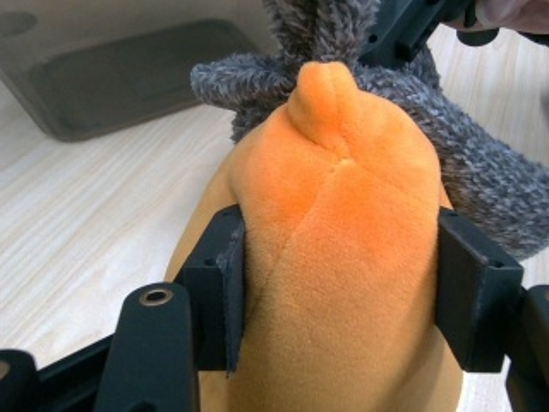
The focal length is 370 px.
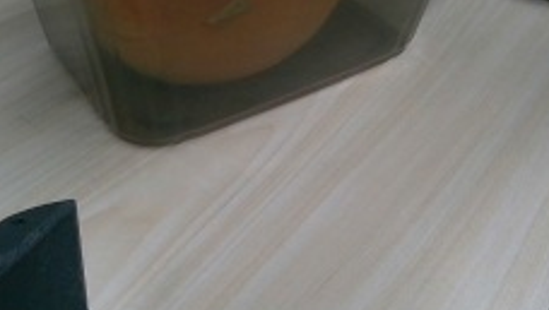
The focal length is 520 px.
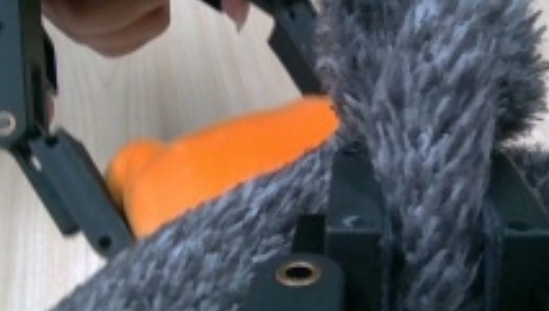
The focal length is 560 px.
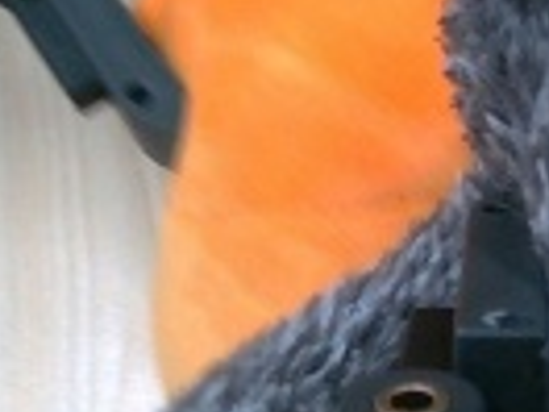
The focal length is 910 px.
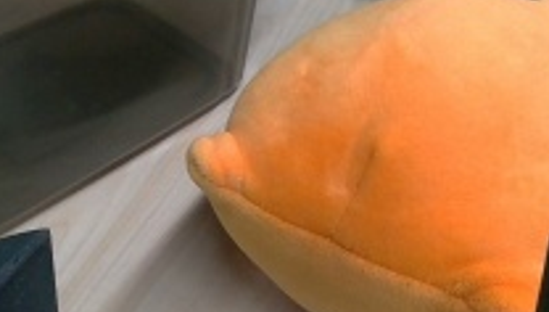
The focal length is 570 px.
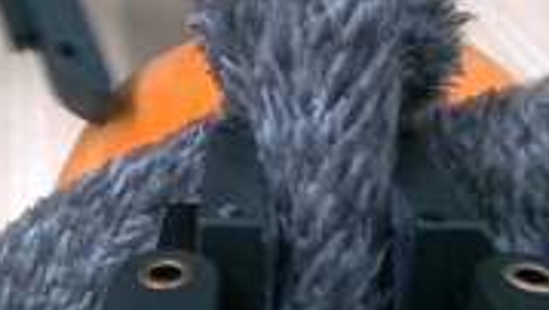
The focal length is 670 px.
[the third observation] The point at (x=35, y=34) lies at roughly 5.9 inches from the camera.
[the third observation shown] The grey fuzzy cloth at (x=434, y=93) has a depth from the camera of 2.9 inches.
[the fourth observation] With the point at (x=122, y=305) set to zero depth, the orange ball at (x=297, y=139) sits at -6.2 inches.
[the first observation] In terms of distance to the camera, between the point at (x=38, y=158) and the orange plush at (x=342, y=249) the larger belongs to the point at (x=38, y=158).
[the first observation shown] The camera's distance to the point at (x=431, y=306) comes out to 3.2 inches.
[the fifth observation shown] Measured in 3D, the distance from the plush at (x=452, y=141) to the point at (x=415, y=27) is 1.5 inches.
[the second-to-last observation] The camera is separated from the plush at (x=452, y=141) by 5.8 inches.
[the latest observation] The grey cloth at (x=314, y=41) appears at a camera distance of 3.2 inches.
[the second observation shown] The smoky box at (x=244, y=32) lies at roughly 9.2 inches from the camera.
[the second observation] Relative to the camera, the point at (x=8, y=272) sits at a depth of 2.7 inches.
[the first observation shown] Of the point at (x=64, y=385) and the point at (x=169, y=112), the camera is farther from the point at (x=169, y=112).
